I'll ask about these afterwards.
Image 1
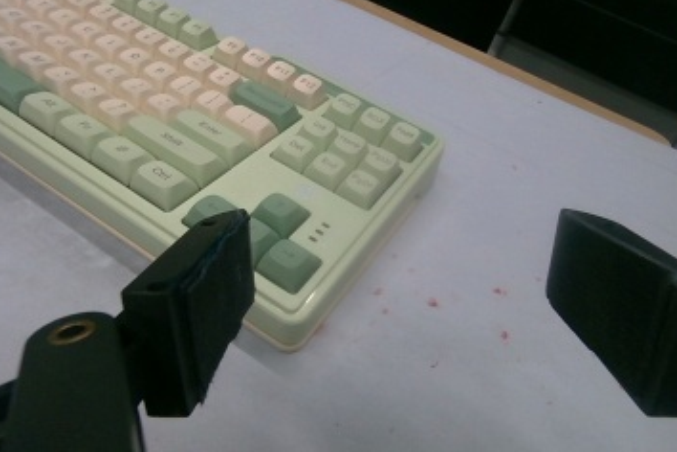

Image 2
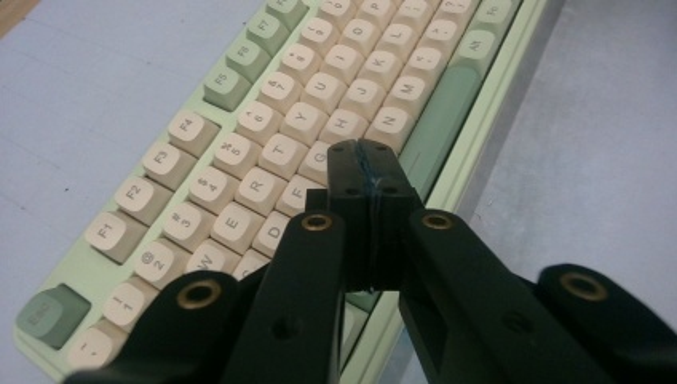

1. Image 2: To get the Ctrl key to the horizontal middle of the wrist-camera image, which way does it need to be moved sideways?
right
